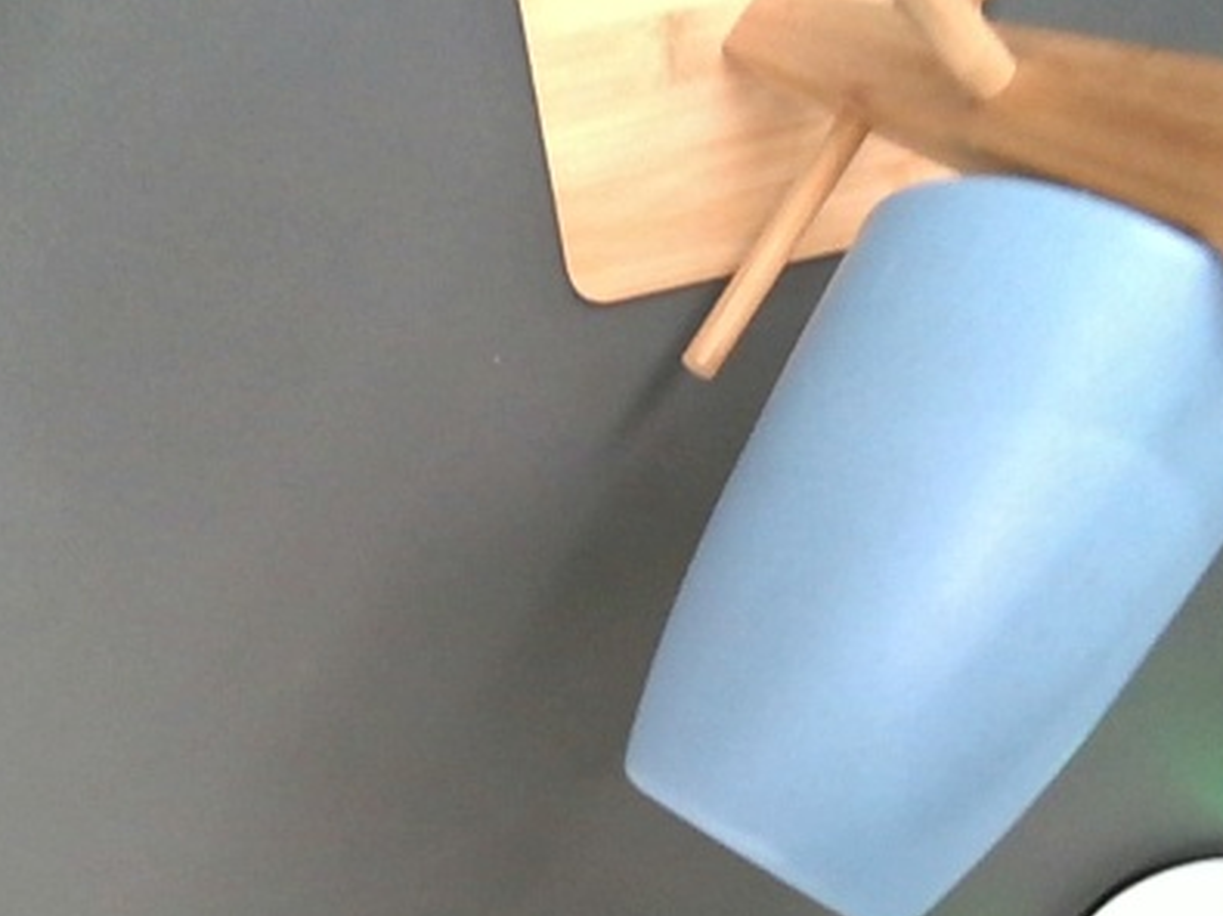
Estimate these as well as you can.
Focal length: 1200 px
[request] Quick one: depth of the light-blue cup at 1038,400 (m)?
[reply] About 0.170 m
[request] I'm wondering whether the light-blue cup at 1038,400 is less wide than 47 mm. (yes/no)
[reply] No
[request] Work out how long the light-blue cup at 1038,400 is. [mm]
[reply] About 109 mm
